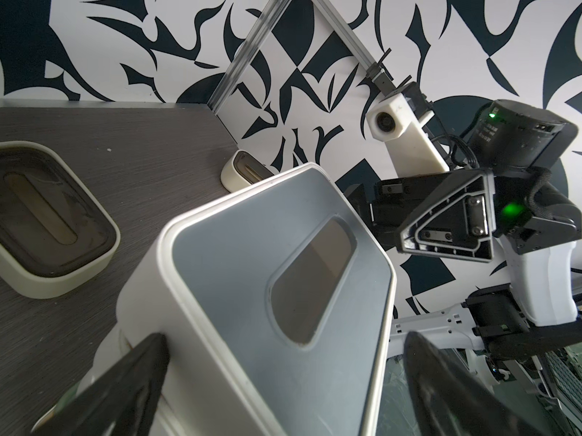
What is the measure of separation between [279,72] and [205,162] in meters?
0.363

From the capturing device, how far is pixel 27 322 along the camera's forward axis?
0.298 metres

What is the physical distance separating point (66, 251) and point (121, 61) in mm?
441

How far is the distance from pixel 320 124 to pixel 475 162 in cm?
57.0

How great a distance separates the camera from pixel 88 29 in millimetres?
429

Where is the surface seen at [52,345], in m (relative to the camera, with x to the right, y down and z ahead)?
(-0.308, 0.154, 0.305)

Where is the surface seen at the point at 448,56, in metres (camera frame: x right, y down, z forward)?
(0.376, -0.364, 0.593)

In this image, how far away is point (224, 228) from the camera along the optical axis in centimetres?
11.3

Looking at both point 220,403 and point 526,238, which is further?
point 526,238

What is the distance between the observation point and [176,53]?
608mm

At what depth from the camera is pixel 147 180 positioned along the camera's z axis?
520 mm

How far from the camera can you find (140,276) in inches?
3.65

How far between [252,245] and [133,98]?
0.715 metres

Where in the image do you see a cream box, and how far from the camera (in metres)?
[25,215], 0.293 metres

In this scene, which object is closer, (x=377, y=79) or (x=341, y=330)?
(x=341, y=330)

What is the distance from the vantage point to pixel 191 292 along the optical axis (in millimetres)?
89

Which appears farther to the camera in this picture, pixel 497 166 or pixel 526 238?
pixel 526 238

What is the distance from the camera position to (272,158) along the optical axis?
0.875 metres
